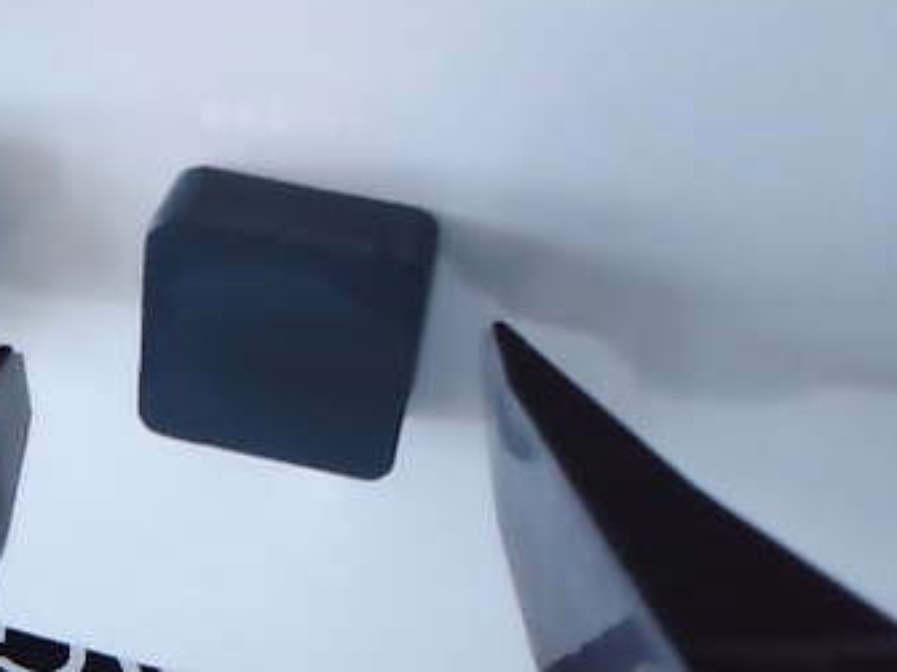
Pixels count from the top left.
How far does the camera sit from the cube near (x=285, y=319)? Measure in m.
0.137 meters

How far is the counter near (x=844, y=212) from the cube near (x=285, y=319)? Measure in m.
0.062 meters

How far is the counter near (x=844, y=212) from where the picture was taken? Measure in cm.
13.1 centimeters

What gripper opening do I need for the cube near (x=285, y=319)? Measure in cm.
3.2 centimeters

